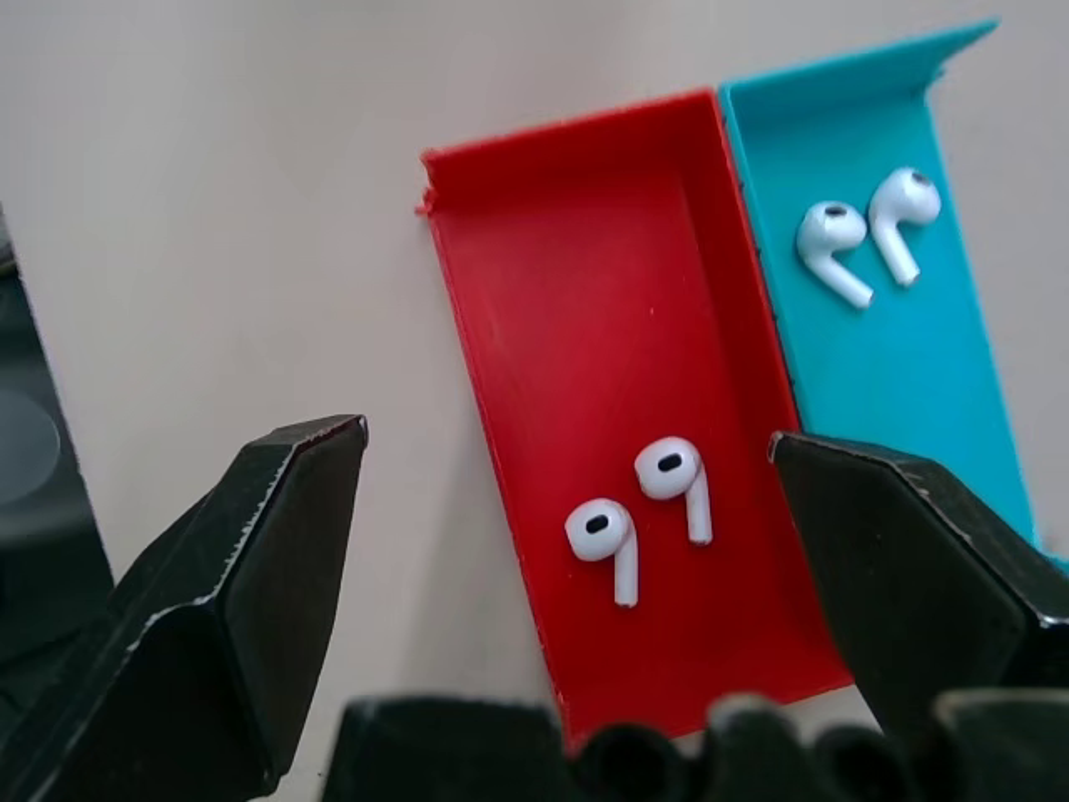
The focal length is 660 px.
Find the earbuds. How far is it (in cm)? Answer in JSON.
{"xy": [668, 470], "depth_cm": 16.8}
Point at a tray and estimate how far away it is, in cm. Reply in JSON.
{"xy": [552, 249], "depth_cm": 17.0}
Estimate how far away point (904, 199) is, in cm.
16.9
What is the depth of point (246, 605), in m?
0.060
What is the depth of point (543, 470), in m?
0.171
